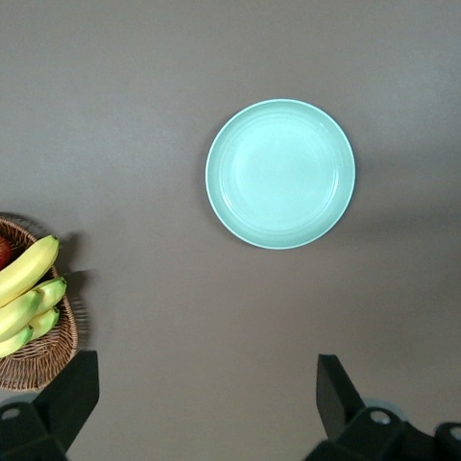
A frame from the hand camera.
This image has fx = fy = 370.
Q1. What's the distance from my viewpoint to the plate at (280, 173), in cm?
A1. 51.3 centimeters

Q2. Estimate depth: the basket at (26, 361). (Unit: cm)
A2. 58.4 centimeters

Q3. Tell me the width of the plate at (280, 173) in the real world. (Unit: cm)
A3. 20.2 centimeters

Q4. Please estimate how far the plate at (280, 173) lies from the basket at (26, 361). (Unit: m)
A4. 0.490 meters

